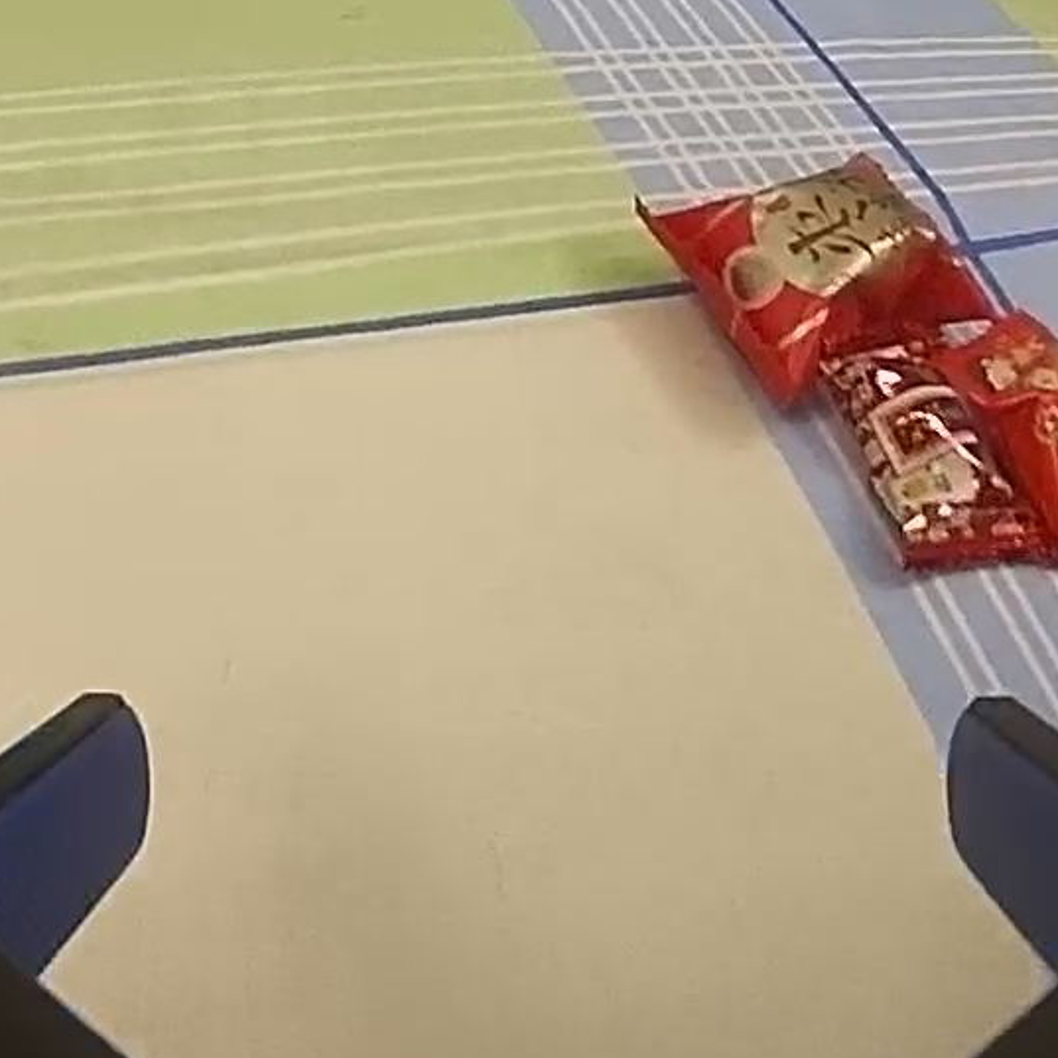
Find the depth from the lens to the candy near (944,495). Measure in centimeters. About 25.1 cm.
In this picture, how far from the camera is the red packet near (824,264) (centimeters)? About 27.0 cm.
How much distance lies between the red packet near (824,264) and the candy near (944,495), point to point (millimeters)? About 49 mm.
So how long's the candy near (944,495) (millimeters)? About 44 mm.
